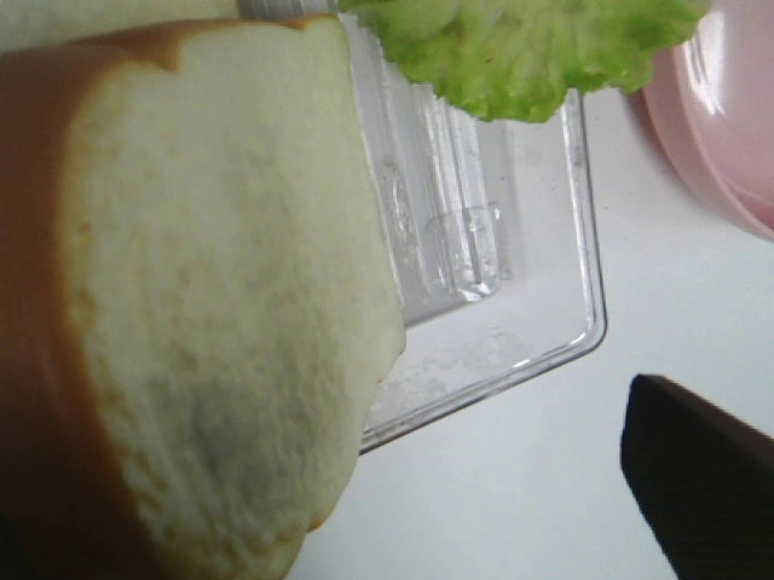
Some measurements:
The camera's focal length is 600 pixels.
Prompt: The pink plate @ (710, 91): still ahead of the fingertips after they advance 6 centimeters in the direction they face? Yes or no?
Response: yes

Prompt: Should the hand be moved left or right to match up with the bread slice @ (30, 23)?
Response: left

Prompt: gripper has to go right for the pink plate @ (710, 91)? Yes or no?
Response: yes

